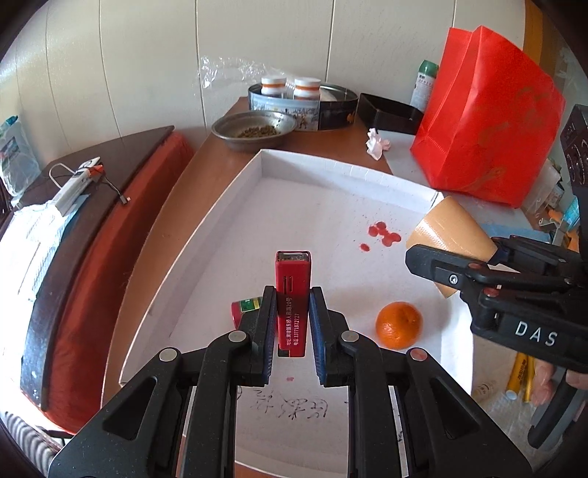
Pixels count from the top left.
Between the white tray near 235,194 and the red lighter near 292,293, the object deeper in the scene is the white tray.
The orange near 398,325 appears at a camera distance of 15.1cm.
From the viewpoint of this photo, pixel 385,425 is 3.9cm away.
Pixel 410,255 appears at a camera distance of 12.4cm.
